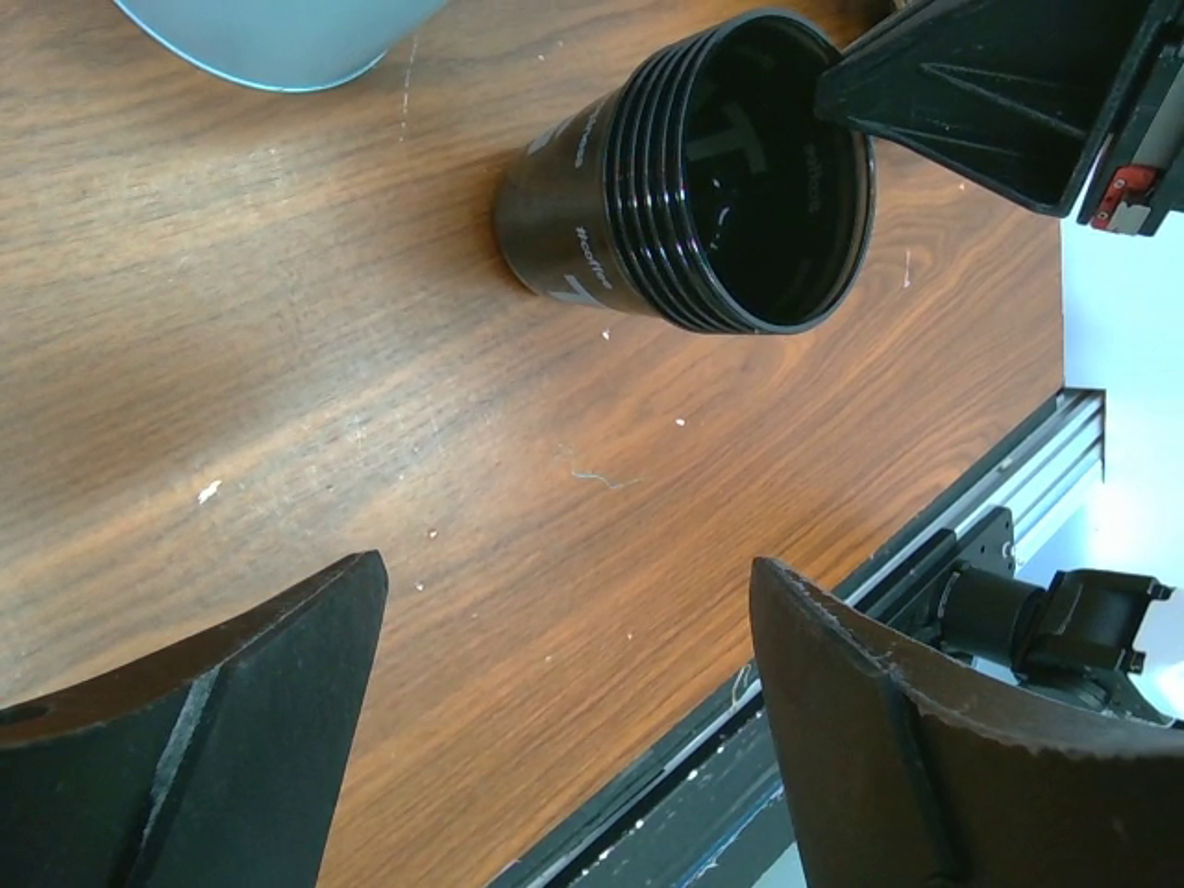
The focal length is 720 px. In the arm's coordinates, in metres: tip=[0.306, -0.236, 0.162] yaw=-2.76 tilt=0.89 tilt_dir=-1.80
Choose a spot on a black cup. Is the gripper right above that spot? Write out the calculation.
Black cup: pixel (726, 195)
Spot straight below the gripper: (344, 466)
Error right in the picture ~ 0.114 m
Error up in the picture ~ 0.099 m
Picture right, in the arm's axes = (cos(yaw), sin(yaw)) = (cos(-2.76), sin(-2.76)) = (-0.928, -0.372)
Picture up, in the arm's axes = (-sin(yaw), cos(yaw)) = (0.372, -0.928)
Move = error right * picture right + error up * picture up = 0.114 * (-0.928, -0.372) + 0.099 * (0.372, -0.928) = (-0.069, -0.134) m
New position = tip + move = (0.306, -0.236) + (-0.069, -0.134) = (0.237, -0.370) m
Distance to move = sqrt((-0.069)**2 + (-0.134)**2) = 0.151 m
Lined up (within 0.02 m)? 0.151 >= 0.02, so no
